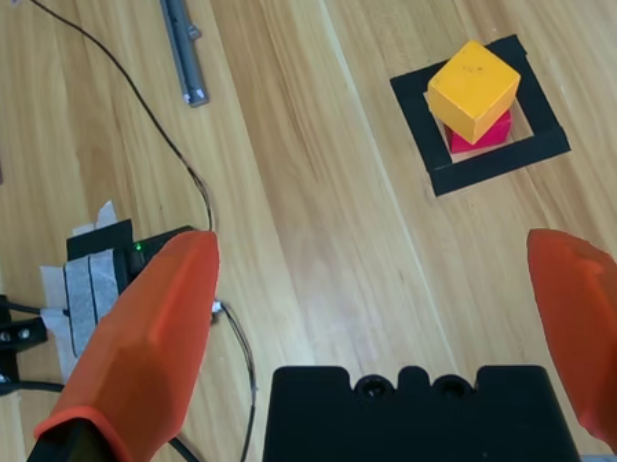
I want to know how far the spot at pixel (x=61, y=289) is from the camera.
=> Depth: 433 millimeters.
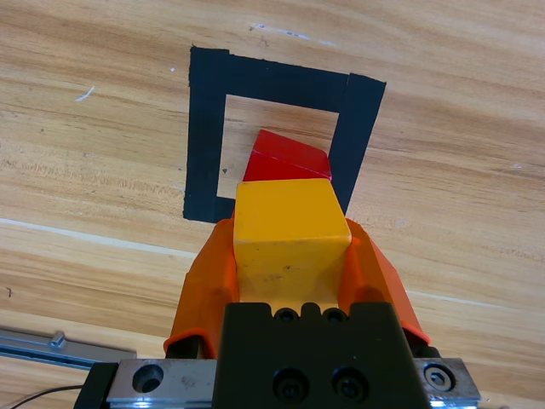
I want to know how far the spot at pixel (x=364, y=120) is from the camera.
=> Depth: 182 millimeters.
